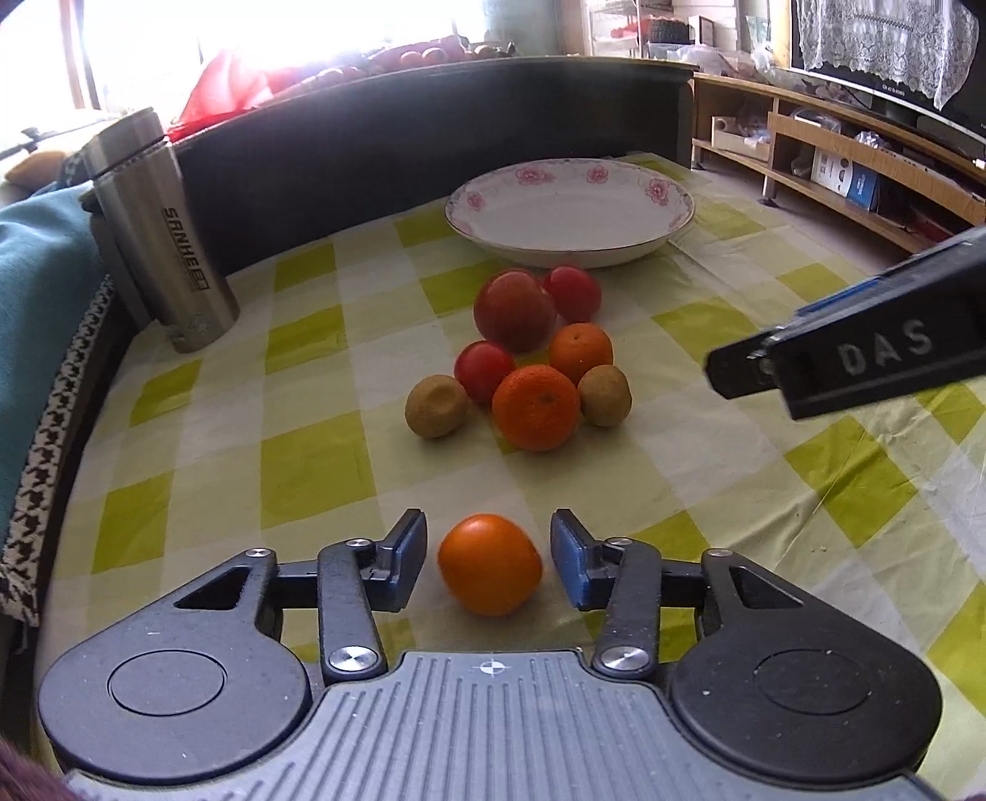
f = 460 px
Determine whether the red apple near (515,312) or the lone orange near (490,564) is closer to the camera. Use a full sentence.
Between the red apple near (515,312) and the lone orange near (490,564), the one closer to the camera is the lone orange.
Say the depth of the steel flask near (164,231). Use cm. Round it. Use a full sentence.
From the viewpoint of this photo, the steel flask near (164,231) is 24 centimeters away.
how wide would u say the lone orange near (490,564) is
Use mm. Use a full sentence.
The lone orange near (490,564) measures 32 millimeters across.
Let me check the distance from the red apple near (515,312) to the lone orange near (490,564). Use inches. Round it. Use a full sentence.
The estimated distance from the lone orange near (490,564) to the red apple near (515,312) is 5 inches.
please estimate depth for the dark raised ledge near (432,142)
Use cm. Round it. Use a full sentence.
The camera is separated from the dark raised ledge near (432,142) by 37 centimeters.
